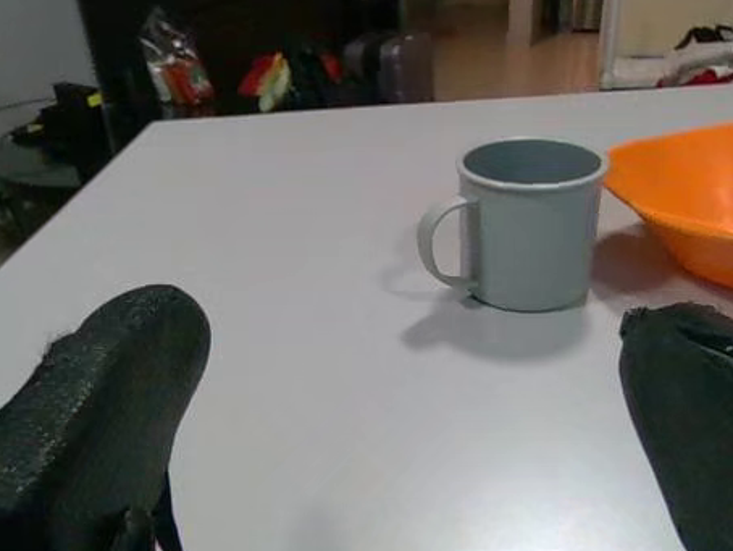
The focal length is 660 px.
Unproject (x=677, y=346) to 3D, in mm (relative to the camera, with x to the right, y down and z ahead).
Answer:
(40, 9, 85)

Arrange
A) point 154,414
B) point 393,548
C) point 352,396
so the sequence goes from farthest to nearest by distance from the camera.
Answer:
1. point 352,396
2. point 393,548
3. point 154,414

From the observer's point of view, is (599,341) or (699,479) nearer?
(699,479)

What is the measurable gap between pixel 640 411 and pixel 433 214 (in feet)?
0.881

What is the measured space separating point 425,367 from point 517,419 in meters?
0.057

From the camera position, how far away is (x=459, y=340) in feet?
1.181

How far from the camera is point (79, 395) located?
0.066 meters

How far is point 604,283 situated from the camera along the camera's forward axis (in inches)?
15.58

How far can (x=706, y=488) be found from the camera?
0.079m

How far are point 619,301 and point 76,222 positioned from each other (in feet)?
1.384

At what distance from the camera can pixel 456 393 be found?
32.3 cm

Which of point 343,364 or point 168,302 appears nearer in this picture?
point 168,302

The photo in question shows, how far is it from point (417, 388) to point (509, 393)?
4.5 cm

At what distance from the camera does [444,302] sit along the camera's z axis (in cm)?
39.3

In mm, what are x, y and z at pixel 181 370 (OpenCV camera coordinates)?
(-26, 13, 92)

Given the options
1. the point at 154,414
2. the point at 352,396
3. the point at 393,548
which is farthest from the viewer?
the point at 352,396

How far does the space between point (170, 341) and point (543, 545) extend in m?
0.202

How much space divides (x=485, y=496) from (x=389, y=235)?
238 millimetres

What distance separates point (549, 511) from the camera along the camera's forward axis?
10.09 inches

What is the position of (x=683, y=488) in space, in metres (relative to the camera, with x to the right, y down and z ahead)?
(0.040, 0.027, 0.084)

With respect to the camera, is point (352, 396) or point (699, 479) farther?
point (352, 396)

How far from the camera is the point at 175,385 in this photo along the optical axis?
8.9 cm

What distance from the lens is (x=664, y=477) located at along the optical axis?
90 millimetres
